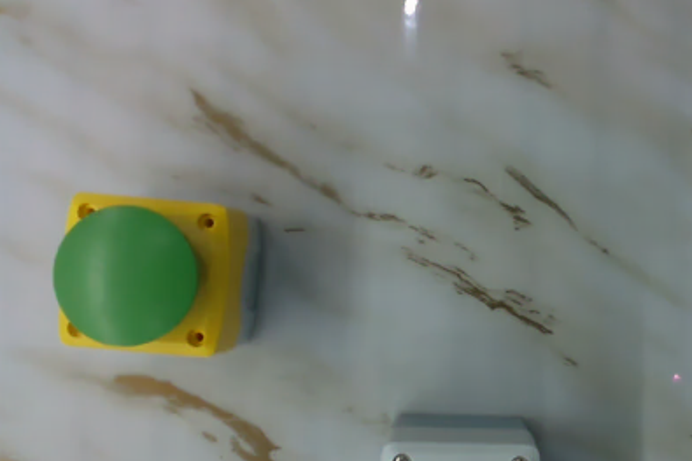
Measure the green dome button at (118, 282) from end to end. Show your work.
True size ≈ 5.9 cm
Endpoints: (75, 326), (174, 226)
Size in the image = √((174 − 75)² + (326 − 226)²) = 141 px
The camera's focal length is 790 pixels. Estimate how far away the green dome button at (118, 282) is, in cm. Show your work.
Depth = focal length × true size ÷ size in the image = 790 × 5.9 ÷ 141 = 33.1 cm
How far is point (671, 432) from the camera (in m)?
0.427
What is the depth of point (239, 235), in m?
0.377
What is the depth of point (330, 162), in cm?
42.4
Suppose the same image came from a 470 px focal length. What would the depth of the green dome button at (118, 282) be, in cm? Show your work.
Depth = focal length × true size ÷ size in the image = 470 × 5.9 ÷ 141 = 19.7 cm
